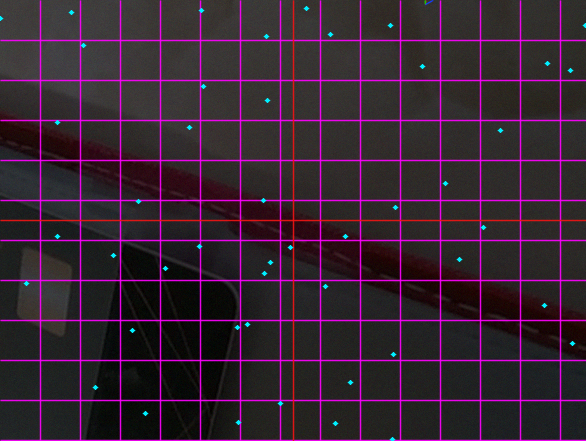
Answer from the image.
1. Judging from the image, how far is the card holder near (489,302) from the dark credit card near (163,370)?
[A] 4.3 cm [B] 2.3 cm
[A]
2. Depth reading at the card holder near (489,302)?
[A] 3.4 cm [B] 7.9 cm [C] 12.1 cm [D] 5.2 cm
[B]
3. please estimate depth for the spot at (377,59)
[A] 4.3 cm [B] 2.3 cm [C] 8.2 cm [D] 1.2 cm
[C]
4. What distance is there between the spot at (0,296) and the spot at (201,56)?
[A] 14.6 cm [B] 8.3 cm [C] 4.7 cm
[C]
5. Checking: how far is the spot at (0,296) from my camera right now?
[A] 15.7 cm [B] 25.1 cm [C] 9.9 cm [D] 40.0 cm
[C]
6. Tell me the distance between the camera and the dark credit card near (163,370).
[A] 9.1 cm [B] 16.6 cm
[A]
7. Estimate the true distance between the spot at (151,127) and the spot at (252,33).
1.9 cm
